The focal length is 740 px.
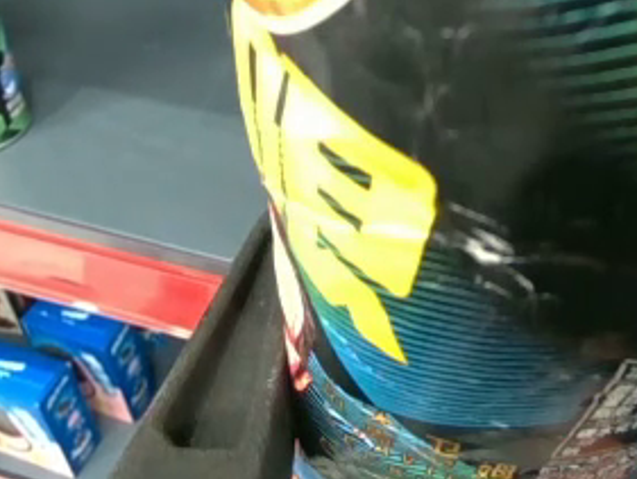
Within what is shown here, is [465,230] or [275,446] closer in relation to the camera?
[465,230]

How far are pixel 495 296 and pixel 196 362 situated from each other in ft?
0.147

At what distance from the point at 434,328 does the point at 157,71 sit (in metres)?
0.511

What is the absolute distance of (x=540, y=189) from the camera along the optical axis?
48 mm

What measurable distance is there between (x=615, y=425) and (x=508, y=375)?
0.016 m

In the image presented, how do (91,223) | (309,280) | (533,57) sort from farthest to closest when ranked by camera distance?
(91,223)
(309,280)
(533,57)

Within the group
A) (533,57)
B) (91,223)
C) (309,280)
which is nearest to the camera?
(533,57)

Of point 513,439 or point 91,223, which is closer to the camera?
point 513,439

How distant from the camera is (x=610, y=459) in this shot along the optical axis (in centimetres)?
7.8

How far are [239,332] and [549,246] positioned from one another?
0.054m

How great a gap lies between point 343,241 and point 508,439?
0.029m

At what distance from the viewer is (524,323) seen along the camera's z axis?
0.192 ft

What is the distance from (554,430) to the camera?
71 mm

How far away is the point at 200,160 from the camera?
1.586 feet

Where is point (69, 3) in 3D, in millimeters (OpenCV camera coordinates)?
(-193, -185, 606)

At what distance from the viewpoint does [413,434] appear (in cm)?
7.6

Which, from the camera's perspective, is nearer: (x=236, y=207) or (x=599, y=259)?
(x=599, y=259)

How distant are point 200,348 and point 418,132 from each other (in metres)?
0.052

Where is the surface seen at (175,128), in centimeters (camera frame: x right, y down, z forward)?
(-9.3, -7.3, 50.5)

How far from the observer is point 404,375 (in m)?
0.069

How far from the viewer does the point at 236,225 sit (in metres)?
0.444

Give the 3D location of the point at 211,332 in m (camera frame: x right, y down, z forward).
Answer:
(-0.013, 0.012, 0.094)

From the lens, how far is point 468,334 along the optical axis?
62 millimetres
